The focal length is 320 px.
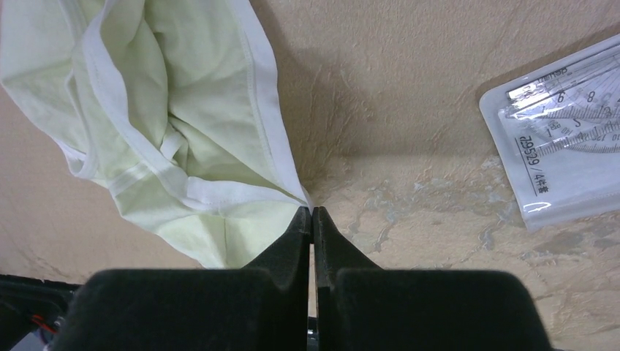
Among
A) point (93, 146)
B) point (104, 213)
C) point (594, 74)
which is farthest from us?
point (104, 213)

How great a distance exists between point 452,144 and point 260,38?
0.349 feet

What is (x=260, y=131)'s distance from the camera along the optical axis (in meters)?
0.170

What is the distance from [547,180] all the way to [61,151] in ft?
1.055

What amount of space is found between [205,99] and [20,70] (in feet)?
0.419

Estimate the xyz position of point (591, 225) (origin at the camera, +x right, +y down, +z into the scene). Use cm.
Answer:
(14.0, 2.3, 16.0)

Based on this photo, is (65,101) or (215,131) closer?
(215,131)

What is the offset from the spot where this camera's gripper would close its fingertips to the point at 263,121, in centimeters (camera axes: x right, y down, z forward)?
(-2.6, -4.6, 1.6)

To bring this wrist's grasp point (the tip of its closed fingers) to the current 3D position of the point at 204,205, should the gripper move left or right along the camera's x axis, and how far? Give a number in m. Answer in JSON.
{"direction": "left", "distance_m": 0.066}

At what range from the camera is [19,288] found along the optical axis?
1.295ft

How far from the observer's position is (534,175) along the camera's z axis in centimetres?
15.0

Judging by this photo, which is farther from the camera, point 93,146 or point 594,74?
point 93,146

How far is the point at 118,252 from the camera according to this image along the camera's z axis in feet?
0.983

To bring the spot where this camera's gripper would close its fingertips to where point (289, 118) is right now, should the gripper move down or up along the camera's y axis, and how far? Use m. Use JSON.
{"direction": "up", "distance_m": 0.049}

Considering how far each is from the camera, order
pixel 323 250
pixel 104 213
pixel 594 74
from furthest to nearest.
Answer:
pixel 104 213
pixel 594 74
pixel 323 250

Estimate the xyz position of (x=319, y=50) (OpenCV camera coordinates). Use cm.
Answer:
(0.1, -6.2, 15.0)

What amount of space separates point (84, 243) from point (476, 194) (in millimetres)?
347

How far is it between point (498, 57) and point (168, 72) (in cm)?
16.2

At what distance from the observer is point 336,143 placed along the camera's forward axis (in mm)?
174

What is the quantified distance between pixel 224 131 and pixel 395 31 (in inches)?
4.03

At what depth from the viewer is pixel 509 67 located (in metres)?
0.132

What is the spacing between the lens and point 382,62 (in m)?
0.145

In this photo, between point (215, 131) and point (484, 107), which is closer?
point (484, 107)

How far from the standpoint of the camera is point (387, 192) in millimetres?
182

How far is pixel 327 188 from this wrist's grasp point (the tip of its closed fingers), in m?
0.044

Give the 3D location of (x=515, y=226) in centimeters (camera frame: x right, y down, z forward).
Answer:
(10.9, 2.5, 17.2)

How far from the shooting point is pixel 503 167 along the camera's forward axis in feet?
0.510
